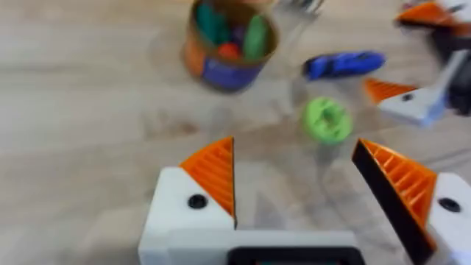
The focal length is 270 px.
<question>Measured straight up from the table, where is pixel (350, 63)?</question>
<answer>0.040 m</answer>
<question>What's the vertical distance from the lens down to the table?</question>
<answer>0.353 m</answer>
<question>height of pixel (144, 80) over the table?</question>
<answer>0.000 m</answer>
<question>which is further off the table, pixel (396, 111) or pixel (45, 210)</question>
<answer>Pixel (396, 111)</answer>
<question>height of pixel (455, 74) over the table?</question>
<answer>0.209 m</answer>
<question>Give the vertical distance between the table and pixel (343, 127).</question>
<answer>0.021 m</answer>
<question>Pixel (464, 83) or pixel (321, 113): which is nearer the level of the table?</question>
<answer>Pixel (321, 113)</answer>
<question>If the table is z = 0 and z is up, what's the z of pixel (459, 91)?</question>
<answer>0.202 m</answer>
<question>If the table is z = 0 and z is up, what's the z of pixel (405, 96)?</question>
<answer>0.161 m</answer>
